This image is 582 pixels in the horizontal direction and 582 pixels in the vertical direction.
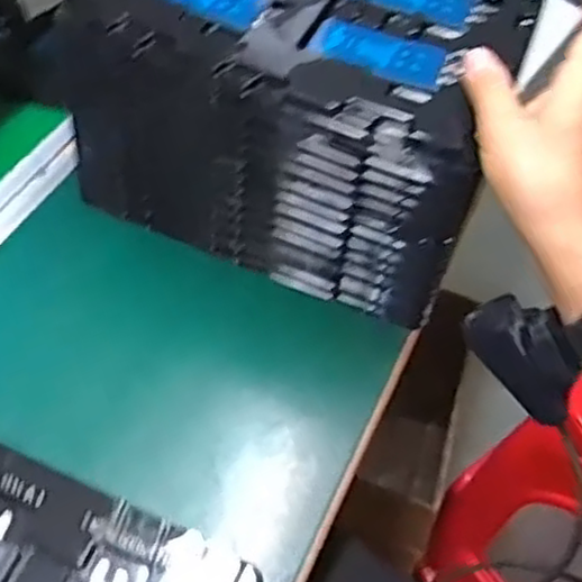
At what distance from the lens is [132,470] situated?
0.575m

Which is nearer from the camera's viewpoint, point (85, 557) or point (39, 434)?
point (85, 557)

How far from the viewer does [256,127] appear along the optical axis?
483 mm

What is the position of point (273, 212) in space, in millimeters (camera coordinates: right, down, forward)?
(-12, -54, 534)

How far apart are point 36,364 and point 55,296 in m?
0.050

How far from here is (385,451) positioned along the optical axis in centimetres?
113.5

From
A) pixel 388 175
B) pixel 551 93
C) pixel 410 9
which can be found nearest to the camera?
pixel 551 93

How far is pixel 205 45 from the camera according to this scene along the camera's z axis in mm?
470

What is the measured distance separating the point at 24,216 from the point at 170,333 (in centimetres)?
13.9

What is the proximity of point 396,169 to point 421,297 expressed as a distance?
0.401 ft

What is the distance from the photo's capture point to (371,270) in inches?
21.58

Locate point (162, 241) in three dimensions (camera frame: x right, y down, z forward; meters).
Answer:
(-0.097, -0.039, 0.592)

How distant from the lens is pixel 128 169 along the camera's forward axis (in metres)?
0.555

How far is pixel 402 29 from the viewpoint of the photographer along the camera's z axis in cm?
50.8

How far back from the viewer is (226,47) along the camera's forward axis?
1.560 ft

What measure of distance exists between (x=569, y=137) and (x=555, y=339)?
10.5cm

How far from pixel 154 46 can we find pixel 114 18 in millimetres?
32

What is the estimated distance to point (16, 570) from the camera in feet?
1.408

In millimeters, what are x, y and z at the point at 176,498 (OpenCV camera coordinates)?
(-83, 147, 583)

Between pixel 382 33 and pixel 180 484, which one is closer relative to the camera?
pixel 382 33

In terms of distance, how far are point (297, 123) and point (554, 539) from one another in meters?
0.658

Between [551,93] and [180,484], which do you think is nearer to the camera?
[551,93]

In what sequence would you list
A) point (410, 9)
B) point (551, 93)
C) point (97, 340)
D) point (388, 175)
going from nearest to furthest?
1. point (551, 93)
2. point (388, 175)
3. point (410, 9)
4. point (97, 340)
